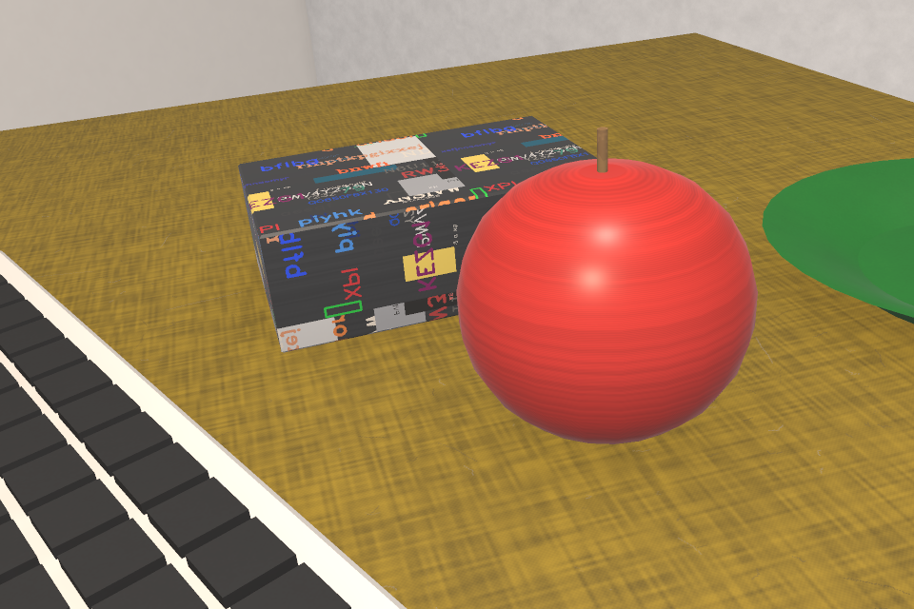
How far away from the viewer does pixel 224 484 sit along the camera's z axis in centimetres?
20.1

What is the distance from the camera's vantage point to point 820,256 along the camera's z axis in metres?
0.285

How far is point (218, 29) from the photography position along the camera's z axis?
345.7 centimetres

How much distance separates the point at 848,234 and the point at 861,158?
105 millimetres

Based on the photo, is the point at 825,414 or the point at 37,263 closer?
the point at 825,414

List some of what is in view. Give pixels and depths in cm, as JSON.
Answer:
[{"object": "box", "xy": [383, 224], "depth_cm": 27.2}]

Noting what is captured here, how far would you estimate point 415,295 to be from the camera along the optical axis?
285 mm

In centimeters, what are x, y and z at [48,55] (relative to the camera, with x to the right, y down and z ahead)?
(-137.1, -83.5, 298.2)

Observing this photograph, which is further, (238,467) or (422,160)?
(422,160)

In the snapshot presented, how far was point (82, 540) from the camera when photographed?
0.609 ft

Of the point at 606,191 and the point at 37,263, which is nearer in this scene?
the point at 606,191

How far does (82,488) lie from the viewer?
19.9 cm

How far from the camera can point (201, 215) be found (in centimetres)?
39.8

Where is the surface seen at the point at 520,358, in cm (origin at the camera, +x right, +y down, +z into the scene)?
(1.4, 1.2, 19.8)

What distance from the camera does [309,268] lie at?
27.1 cm

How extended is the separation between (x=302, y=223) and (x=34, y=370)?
0.281ft

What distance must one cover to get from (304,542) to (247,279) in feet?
0.554

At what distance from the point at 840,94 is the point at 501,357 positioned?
37.2 centimetres
